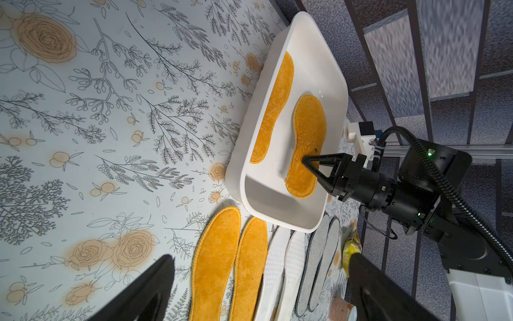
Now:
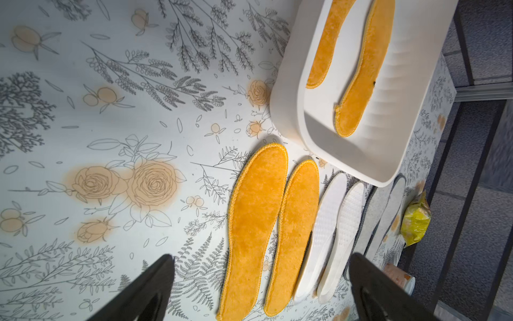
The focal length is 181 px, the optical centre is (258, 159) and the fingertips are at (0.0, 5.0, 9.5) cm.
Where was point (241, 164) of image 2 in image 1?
[204, 224]
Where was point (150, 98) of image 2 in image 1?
[138, 186]
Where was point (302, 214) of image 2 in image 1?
[254, 259]
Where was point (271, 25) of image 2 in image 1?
[227, 127]
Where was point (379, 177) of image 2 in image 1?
[307, 226]
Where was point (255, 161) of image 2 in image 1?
[215, 222]
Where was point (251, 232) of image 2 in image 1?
[210, 280]
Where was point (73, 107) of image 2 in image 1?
[82, 199]
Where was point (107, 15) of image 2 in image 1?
[115, 137]
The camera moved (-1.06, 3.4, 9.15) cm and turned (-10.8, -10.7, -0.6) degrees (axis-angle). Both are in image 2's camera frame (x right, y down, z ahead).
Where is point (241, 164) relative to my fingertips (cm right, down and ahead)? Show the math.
Same point in image 1: (204, 224)
Lens distortion: small, but non-square pixels can throw off triangulation
Depth by eye ≈ 21.7 cm
Right of the camera = (x − centre x) × depth / focal length = (241 − 258) × 21.7 / 181 = -2.0 cm
Down from the camera = (y − centre y) × depth / focal length = (164 − 159) × 21.7 / 181 = 0.6 cm
Offset = (right, down, depth) − fingertips = (-2.0, 0.6, 21.7) − (0.0, 5.0, 9.5) = (-2.0, -4.4, 12.2) cm
Is that point where the fingertips would close? no
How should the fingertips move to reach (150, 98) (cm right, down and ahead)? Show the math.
Same point in image 1: (138, 186)
Lens distortion: small, but non-square pixels can throw off triangulation
Depth by eye ≈ 15.6 cm
Right of the camera ≈ -9.4 cm
Down from the camera ≈ -4.9 cm
Offset = (right, down, depth) − fingertips = (-9.4, -4.9, 15.6) − (0.0, 5.0, 9.5) = (-9.4, -9.9, 6.1) cm
Is that point where the fingertips would close? no
